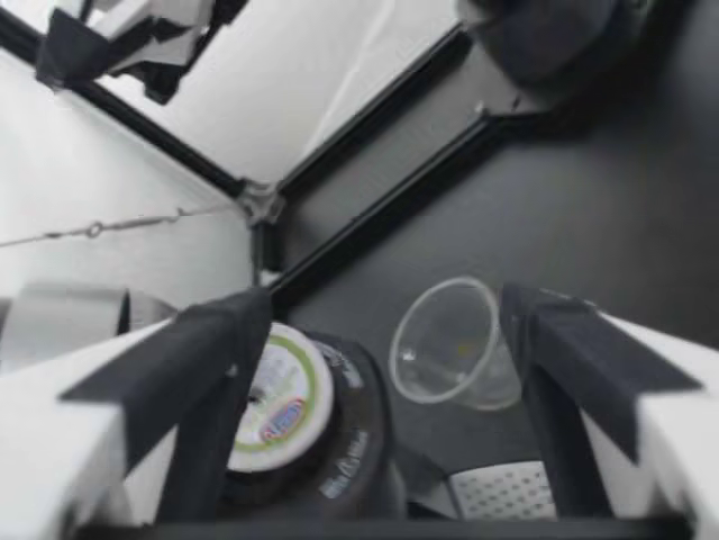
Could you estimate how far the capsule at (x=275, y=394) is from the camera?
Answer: 232 mm
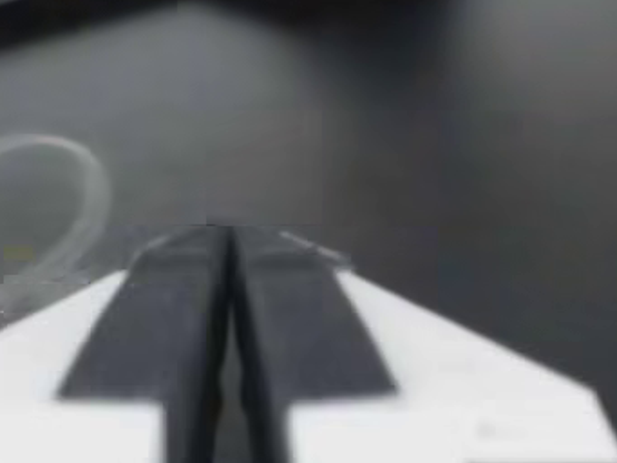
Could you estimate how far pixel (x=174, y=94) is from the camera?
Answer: 583 mm
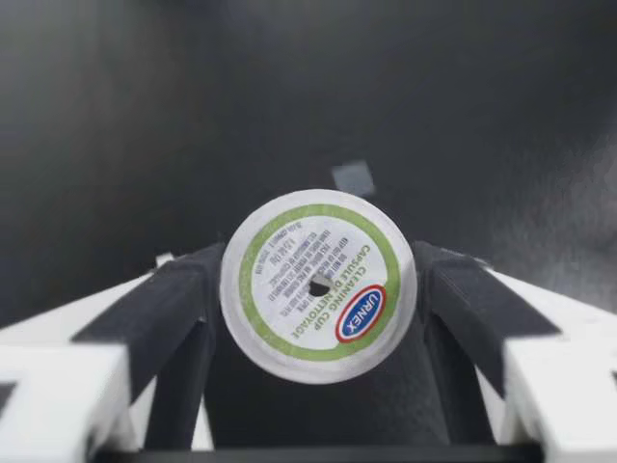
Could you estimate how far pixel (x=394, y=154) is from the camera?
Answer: 315 mm
